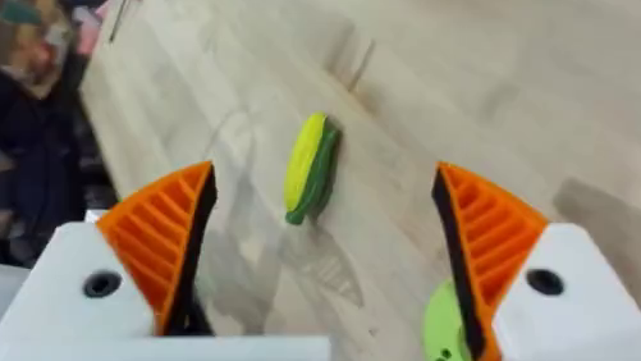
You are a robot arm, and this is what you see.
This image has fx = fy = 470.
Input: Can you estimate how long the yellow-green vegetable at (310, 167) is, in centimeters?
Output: 9.3
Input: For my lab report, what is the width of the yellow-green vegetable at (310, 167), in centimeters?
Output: 3.9
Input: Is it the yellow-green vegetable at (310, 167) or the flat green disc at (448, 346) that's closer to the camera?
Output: flat green disc
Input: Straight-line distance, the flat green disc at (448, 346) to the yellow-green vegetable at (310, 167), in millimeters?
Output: 163
